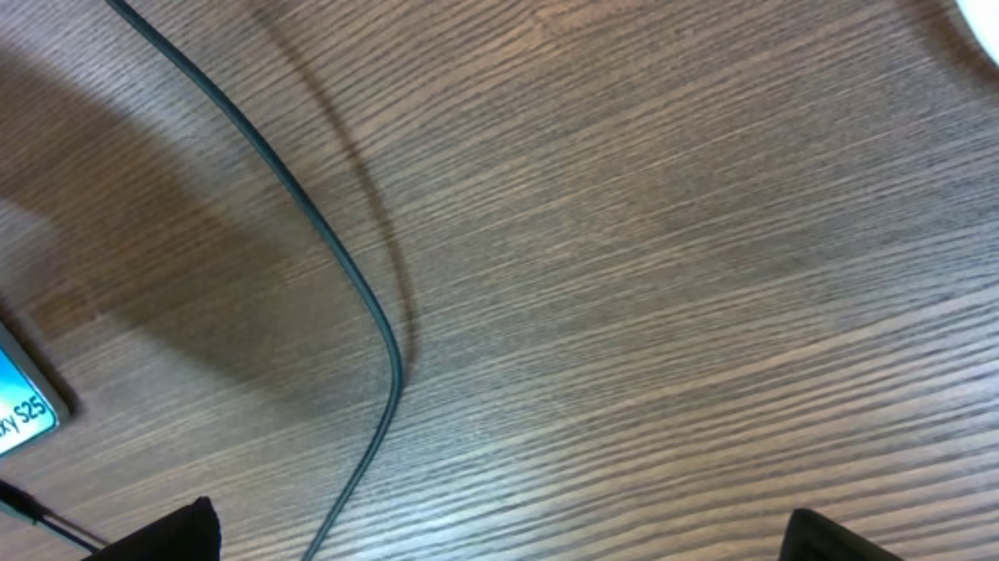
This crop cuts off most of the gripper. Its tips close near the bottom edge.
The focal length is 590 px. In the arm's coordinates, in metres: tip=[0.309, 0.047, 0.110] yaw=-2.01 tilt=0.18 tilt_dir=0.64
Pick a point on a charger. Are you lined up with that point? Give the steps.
Charger: at (364, 284)
Going straight down, the gripper lands at: (556, 307)
Gap right in the picture: about -0.071 m
Gap up in the picture: about 0.004 m
Picture right, in the arm's axes = (cos(yaw), sin(yaw)) = (cos(-2.01), sin(-2.01)) = (-0.425, -0.905)
Picture up, in the arm's axes = (-sin(yaw), cos(yaw)) = (0.905, -0.425)
Move = gap right * picture right + gap up * picture up = -0.071 * (-0.425, -0.905) + 0.004 * (0.905, -0.425) = (0.034, 0.063) m
Target = tip + move = (0.309, 0.047) + (0.034, 0.063) = (0.343, 0.110) m
Length of the move = sqrt(0.034^2 + 0.063^2) = 0.072 m
Lined up (within 0.02 m)? 0.072 >= 0.02, so no
